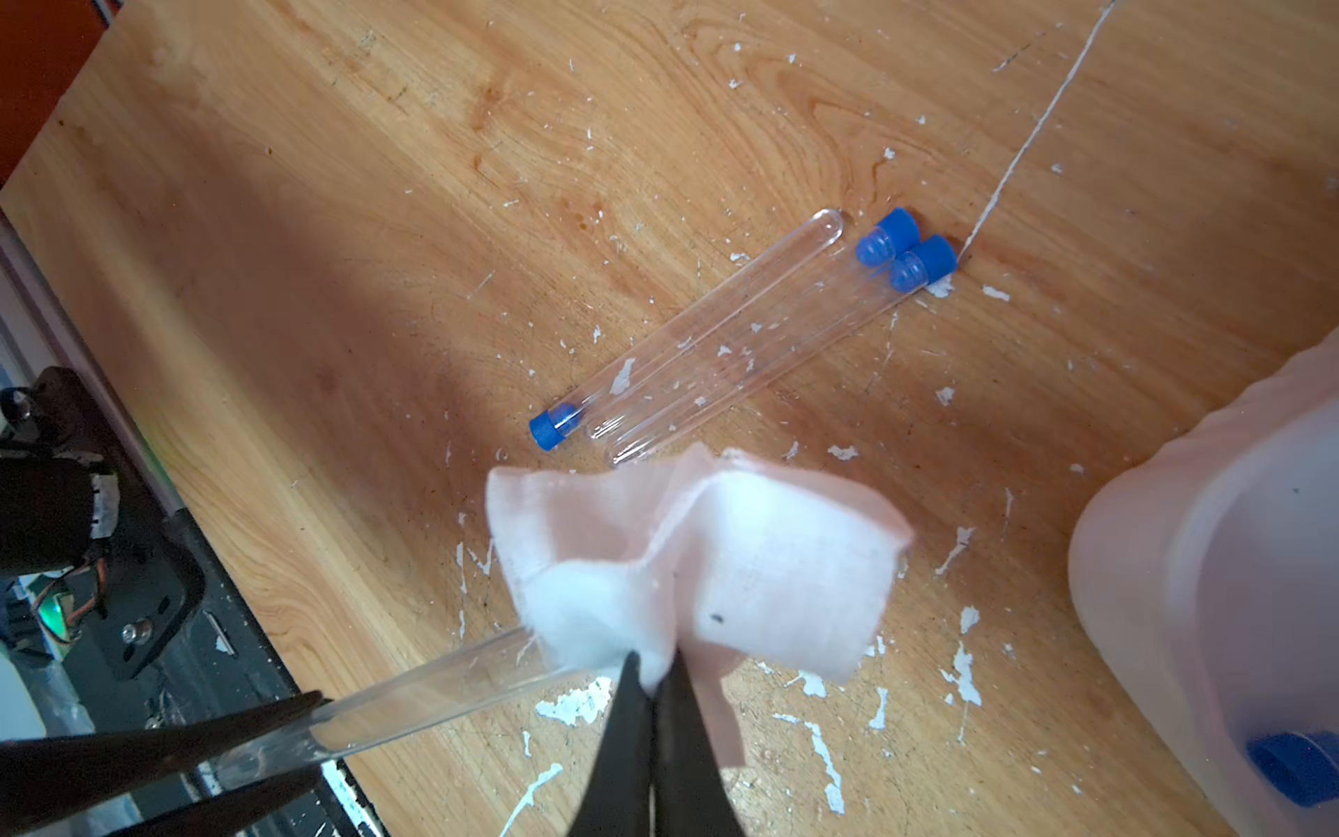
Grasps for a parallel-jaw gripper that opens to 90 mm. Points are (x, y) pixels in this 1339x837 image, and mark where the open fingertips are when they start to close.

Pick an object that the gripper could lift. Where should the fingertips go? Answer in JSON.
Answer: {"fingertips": [[540, 393], [591, 448]]}

